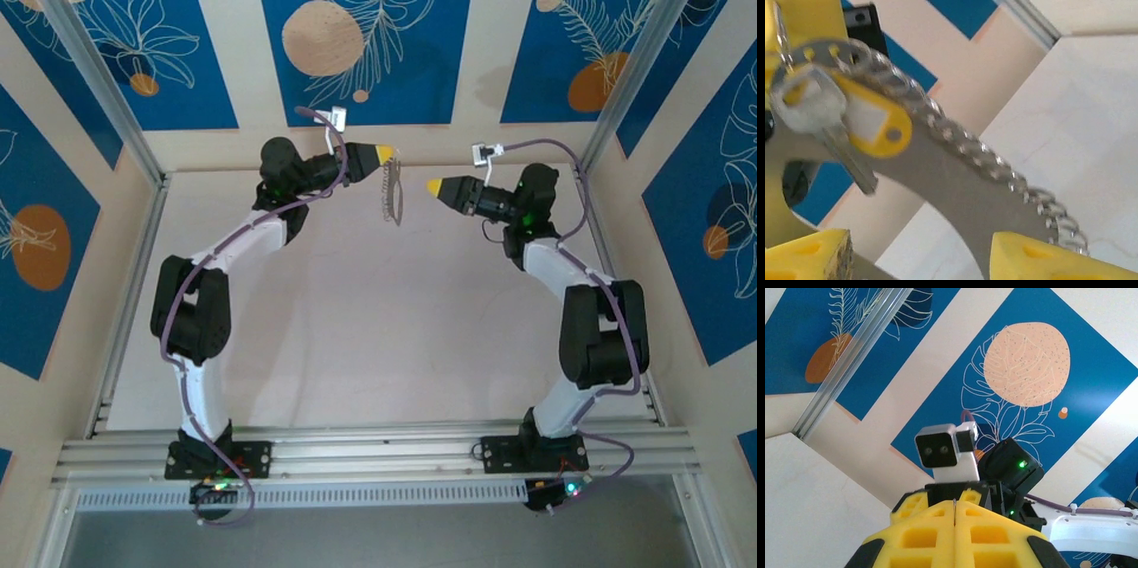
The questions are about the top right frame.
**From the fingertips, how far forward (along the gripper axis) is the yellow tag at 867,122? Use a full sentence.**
Projected onto the approach axis, the distance from the fingertips to the yellow tag at 867,122 comes to 4.6 centimetres.

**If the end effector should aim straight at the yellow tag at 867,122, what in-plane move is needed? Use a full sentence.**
The horizontal and vertical correction to target the yellow tag at 867,122 is 1.8 centimetres left and 1.0 centimetres up.

